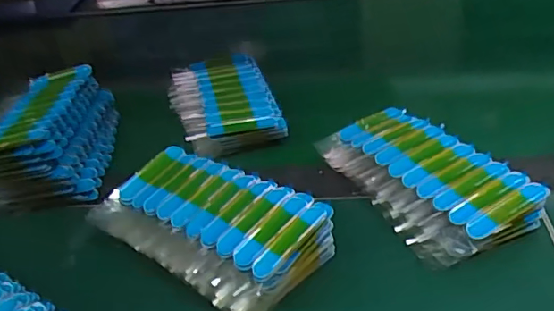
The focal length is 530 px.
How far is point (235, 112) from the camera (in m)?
0.51
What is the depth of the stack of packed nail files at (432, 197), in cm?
39.1
